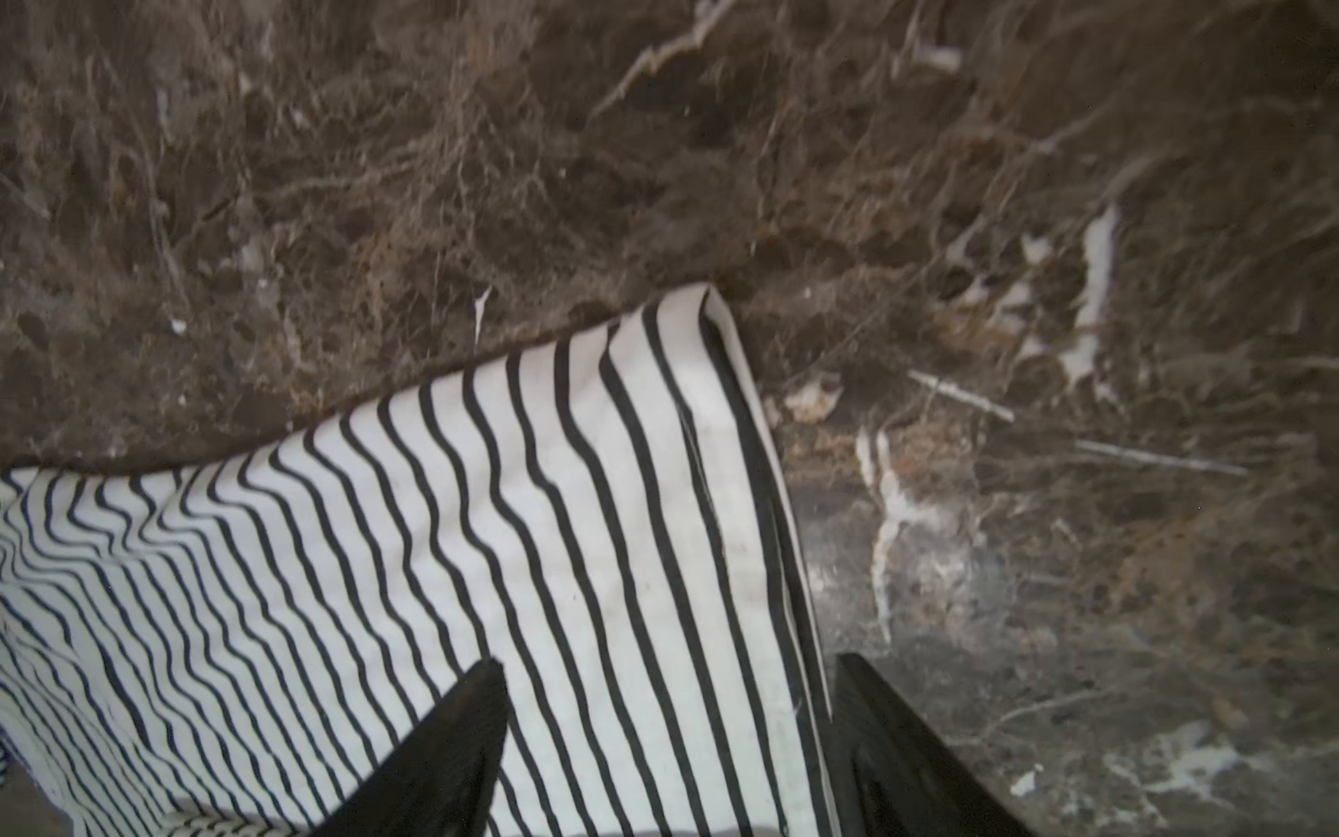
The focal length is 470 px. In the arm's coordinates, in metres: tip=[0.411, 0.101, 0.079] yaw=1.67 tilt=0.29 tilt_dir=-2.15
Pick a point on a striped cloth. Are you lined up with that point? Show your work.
Striped cloth: at (541, 513)
Spot straight below the gripper: (715, 523)
Gap right in the image ≈ -0.065 m
Gap up in the image ≈ -0.006 m (as if seen from straight overhead; perspective puts the point's pixel above the landing spot)
Image right, in the arm's axes = (cos(yaw), sin(yaw)) = (cos(1.67), sin(1.67)) = (-0.099, 0.995)
Image up, in the arm's axes = (-sin(yaw), cos(yaw)) = (-0.995, -0.099)
Move = gap right × image right + gap up × image up = -0.065 × (-0.099, 0.995) + (-0.006) × (-0.995, -0.099) = (0.012, -0.064) m
New position = tip + move = (0.411, 0.101) + (0.012, -0.064) = (0.423, 0.037) m
Distance to move = √(0.012² + (-0.064)²) = 0.065 m
Lined up (within 0.02 m)? 0.065 ≥ 0.02, so no
